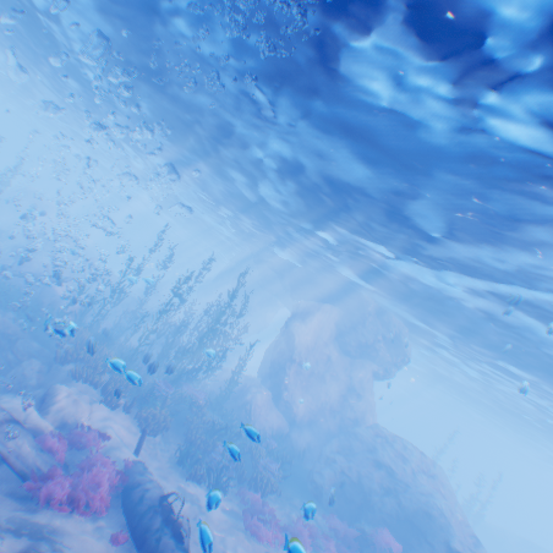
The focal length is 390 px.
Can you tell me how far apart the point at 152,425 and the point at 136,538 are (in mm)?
7036

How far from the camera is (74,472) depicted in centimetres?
1090

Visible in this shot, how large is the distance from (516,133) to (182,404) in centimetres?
1895

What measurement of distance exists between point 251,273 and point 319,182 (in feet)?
84.0

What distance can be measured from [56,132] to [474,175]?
52920 mm

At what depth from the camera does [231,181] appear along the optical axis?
23.5 meters

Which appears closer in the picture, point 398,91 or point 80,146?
point 398,91

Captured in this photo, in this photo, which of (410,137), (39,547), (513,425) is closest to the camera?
(39,547)

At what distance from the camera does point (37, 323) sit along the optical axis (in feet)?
61.7

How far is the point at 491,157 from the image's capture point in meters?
9.55

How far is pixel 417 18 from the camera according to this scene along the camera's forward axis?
718 centimetres

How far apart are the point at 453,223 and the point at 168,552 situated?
12.3m

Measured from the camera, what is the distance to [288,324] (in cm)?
2782

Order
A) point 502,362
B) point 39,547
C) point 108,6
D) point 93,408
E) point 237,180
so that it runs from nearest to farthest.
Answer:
point 39,547 < point 108,6 < point 93,408 < point 237,180 < point 502,362

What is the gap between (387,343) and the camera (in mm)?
30419

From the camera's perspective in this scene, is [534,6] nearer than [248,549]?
Yes

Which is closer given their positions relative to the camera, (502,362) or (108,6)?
(108,6)

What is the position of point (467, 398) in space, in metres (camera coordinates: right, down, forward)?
(21.53, 13.46, 47.23)

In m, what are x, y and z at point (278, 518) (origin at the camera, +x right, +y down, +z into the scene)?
(0.00, 9.31, 16.25)

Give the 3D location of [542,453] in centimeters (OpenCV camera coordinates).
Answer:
(3241, 2127, 5225)

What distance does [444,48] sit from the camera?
7464 mm

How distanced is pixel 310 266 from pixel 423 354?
48.9 feet

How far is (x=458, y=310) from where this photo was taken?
2127 centimetres
